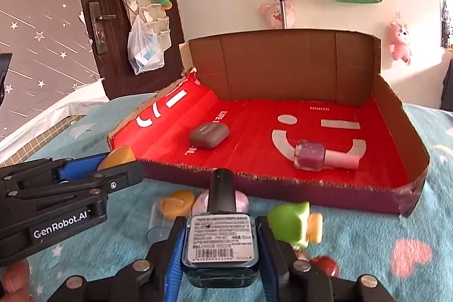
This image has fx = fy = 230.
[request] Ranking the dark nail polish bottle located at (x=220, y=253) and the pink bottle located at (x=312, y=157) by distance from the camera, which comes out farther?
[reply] the pink bottle
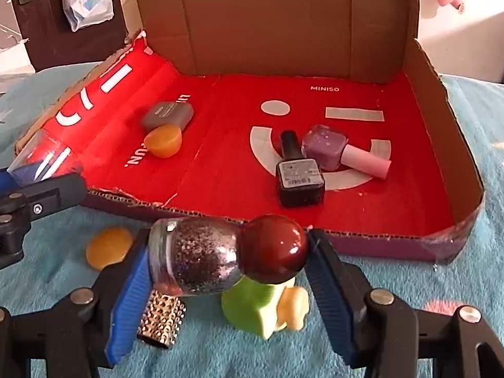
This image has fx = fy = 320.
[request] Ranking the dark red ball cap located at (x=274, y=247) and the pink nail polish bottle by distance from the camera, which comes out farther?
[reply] the pink nail polish bottle
